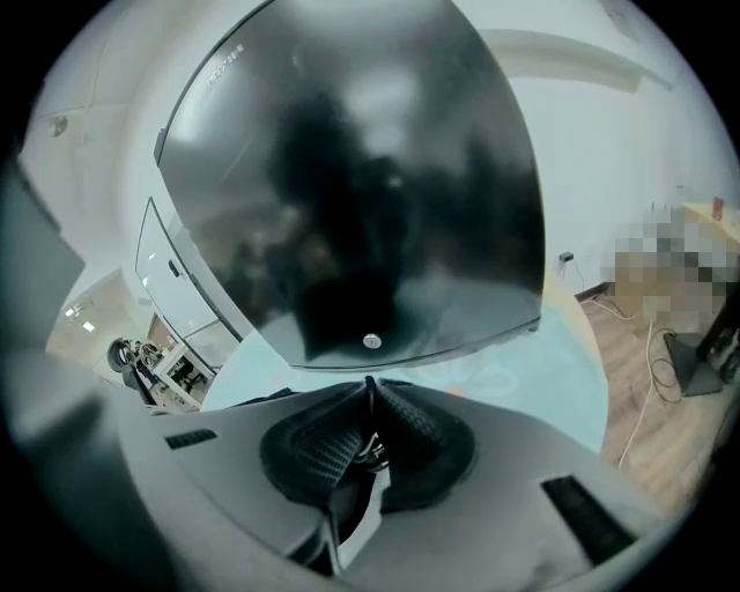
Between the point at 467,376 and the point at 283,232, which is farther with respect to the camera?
the point at 467,376

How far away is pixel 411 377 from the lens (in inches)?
8.48

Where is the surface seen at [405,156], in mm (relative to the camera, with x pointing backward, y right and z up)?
(-103, 24, 96)

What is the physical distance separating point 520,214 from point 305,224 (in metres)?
0.18

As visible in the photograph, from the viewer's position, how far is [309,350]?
0.25 metres

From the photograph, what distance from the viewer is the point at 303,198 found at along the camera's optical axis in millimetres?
129

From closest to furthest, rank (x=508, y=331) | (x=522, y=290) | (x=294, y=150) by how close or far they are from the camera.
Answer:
(x=294, y=150) < (x=522, y=290) < (x=508, y=331)

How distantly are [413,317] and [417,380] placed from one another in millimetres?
97

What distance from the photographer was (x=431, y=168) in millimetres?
105

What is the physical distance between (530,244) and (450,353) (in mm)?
150

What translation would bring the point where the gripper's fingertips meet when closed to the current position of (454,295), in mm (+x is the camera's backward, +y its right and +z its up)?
(-50, 87, 51)

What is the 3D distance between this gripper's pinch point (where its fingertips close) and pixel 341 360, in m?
0.15

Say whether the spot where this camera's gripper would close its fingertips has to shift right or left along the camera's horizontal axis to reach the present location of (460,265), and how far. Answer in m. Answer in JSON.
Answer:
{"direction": "right", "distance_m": 0.085}

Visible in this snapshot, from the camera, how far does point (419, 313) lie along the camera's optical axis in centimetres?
17.3

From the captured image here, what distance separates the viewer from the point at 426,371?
8.37 inches

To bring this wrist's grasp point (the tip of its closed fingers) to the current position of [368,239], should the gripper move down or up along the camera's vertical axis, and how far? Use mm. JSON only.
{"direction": "up", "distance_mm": 97}

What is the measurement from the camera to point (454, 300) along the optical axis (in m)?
0.16

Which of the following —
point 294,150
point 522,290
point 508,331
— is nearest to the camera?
point 294,150

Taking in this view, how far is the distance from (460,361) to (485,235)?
0.16 metres

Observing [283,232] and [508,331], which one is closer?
[283,232]

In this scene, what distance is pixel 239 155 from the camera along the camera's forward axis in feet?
0.36

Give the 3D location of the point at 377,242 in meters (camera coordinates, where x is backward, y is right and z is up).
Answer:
(-0.141, 0.006, 0.042)

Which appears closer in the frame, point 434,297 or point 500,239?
point 500,239

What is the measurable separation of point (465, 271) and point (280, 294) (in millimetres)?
199

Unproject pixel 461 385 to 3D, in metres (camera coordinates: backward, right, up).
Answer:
(-0.177, 0.108, -0.109)

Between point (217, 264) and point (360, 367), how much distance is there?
0.25 m

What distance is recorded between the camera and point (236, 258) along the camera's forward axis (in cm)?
17.8
